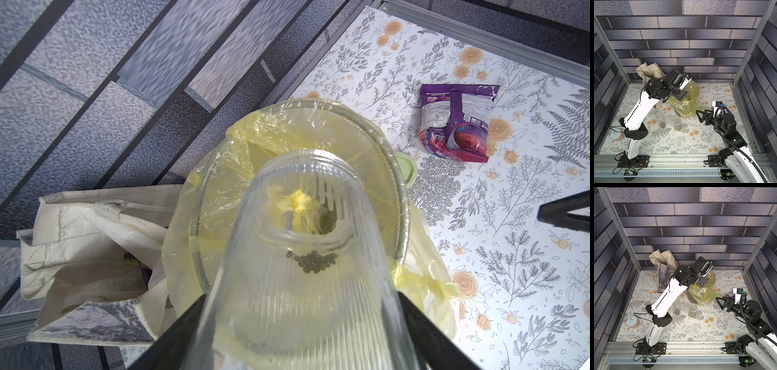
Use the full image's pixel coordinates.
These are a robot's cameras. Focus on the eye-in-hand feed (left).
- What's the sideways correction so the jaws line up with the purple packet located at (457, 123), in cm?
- 29.4 centimeters to the right, approximately.
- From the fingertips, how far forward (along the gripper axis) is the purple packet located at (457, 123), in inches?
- 12.9 inches ahead.
